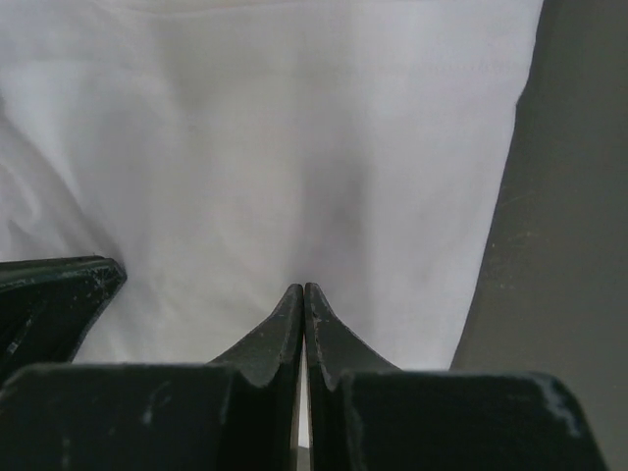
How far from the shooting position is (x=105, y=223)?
164 mm

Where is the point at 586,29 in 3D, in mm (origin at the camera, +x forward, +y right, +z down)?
(128, 91, -70)

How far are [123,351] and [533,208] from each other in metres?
0.194

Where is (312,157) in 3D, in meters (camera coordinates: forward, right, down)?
(0.146, -0.001, -0.031)

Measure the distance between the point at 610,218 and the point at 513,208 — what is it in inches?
1.39

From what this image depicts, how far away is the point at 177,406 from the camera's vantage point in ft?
0.102

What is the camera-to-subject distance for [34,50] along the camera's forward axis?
151 millimetres

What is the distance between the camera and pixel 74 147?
0.159 metres

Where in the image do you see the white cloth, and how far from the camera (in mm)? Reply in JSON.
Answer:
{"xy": [275, 128], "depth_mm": 146}

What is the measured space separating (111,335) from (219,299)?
0.062 meters

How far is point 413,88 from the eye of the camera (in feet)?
0.438

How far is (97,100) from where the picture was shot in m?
0.154

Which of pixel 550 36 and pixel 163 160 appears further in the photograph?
pixel 163 160

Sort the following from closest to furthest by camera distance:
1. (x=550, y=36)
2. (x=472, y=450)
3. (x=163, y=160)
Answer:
(x=472, y=450) < (x=550, y=36) < (x=163, y=160)

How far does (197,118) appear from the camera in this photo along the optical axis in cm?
14.9

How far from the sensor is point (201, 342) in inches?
6.92

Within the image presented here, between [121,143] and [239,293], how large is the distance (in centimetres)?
7.9

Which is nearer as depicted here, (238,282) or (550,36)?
(550,36)
